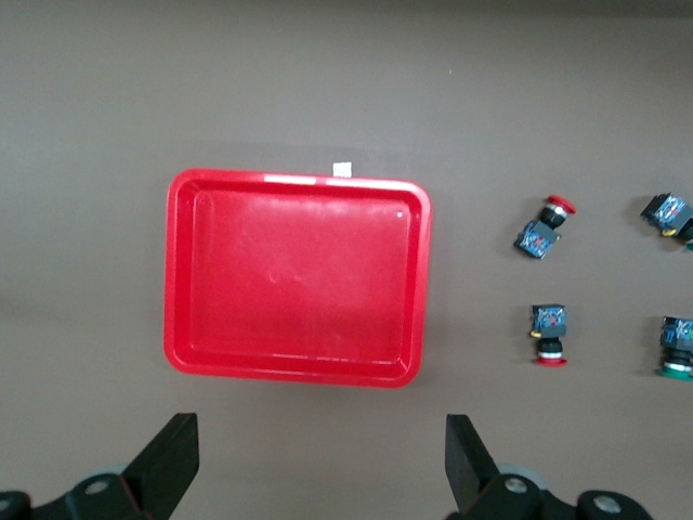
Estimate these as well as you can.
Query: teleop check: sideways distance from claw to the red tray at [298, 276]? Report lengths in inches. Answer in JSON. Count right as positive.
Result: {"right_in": -2.3}
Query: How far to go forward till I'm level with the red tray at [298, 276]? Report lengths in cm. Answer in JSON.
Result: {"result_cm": 40.0}
